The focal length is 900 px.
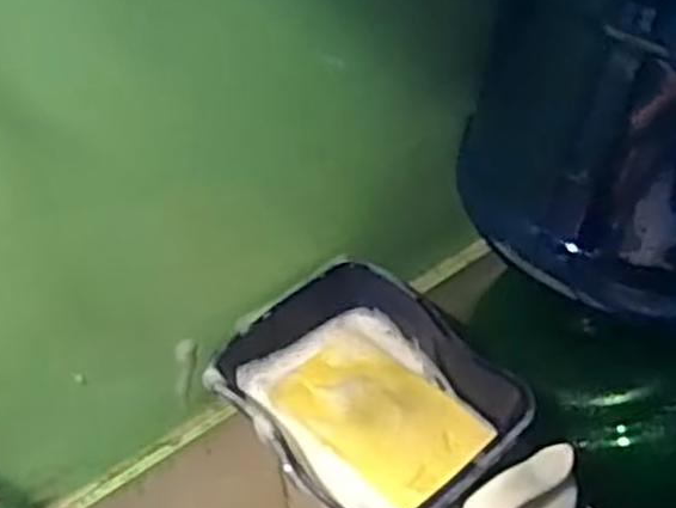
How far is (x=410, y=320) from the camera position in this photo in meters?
0.72

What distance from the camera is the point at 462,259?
84.3cm

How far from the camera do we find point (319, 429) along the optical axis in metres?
0.68

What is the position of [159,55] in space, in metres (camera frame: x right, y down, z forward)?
(-0.106, -0.118, 0.528)

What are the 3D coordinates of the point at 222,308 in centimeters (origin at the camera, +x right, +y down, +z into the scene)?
(-8.8, 4.1, 69.3)

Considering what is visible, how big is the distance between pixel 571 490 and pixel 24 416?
38.3 centimetres

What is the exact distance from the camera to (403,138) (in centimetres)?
69.8

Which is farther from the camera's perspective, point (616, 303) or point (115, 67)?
point (616, 303)

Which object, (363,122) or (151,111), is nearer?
(151,111)

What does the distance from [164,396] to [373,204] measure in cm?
22.0

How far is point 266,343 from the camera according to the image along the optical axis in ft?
2.35

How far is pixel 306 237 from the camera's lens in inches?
27.62

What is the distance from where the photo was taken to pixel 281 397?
0.69 metres

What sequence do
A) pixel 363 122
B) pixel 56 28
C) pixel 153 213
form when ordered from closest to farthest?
pixel 56 28
pixel 153 213
pixel 363 122

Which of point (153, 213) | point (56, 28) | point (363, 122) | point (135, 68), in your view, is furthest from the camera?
point (363, 122)

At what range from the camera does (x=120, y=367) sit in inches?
25.92

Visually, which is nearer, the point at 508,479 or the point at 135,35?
the point at 135,35

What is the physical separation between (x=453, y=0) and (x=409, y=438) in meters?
0.32

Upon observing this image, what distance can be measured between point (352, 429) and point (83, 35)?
13.64 inches

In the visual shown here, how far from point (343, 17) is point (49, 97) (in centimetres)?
20.4

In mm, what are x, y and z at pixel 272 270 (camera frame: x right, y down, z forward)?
(-51, 13, 704)

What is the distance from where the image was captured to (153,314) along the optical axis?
65.2 centimetres

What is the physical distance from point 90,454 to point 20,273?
20.0 centimetres
